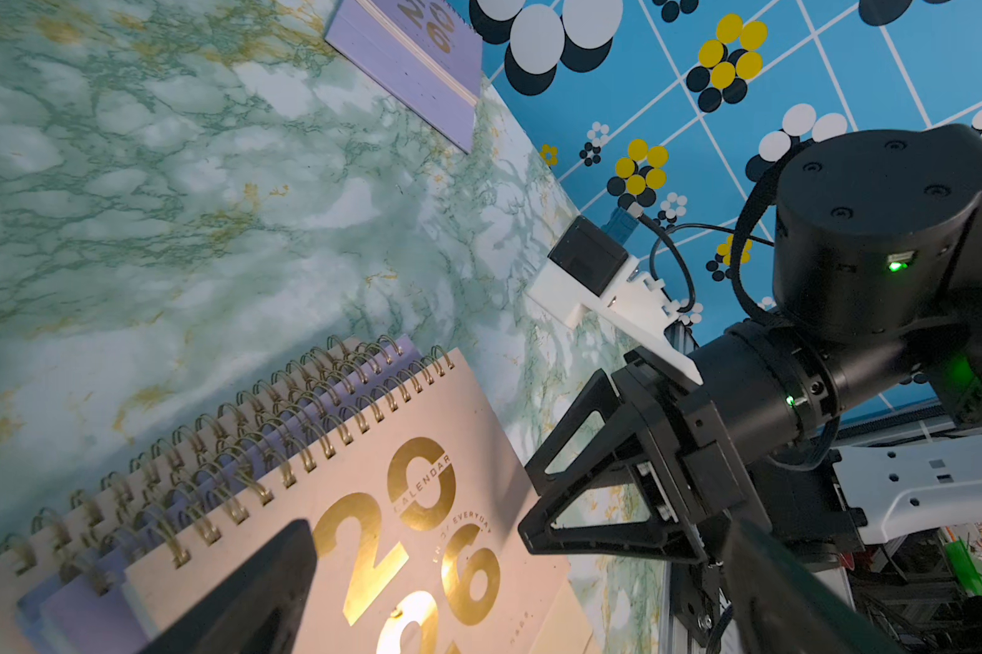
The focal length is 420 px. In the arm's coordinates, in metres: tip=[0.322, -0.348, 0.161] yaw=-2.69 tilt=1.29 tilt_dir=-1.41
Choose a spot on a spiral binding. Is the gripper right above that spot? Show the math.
Spiral binding: pixel (157, 499)
Where the gripper would land: (328, 587)
Error right in the picture: about -0.054 m
Error up in the picture: about 0.023 m
Picture right, in the arm's axes = (cos(yaw), sin(yaw)) = (cos(-2.69), sin(-2.69)) = (-0.900, -0.436)
Picture up, in the arm's axes = (-sin(yaw), cos(yaw)) = (0.436, -0.900)
Move = error right * picture right + error up * picture up = -0.054 * (-0.900, -0.436) + 0.023 * (0.436, -0.900) = (0.059, 0.003) m
Goal = tip + move = (0.322, -0.348) + (0.059, 0.003) = (0.381, -0.345) m
Distance to move = sqrt(0.059^2 + 0.003^2) = 0.059 m
Lined up (within 0.02 m)? 0.059 >= 0.02, so no
